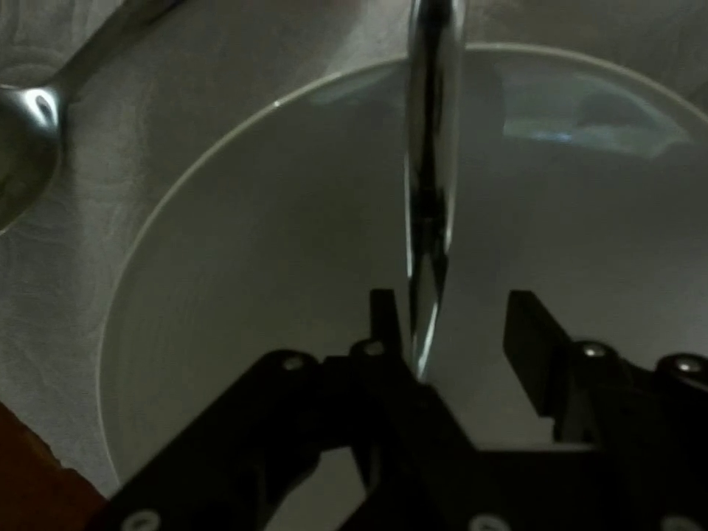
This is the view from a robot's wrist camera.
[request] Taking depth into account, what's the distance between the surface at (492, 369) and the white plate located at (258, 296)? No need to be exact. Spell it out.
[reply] Three inches.
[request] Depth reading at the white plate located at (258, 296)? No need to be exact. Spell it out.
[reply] Six inches.
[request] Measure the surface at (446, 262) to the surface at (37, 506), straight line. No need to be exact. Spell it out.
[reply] Seven inches.
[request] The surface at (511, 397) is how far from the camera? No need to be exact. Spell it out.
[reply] Eight inches.
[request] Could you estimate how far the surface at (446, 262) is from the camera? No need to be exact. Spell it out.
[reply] Six inches.
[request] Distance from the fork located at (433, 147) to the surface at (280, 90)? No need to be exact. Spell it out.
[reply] Two inches.
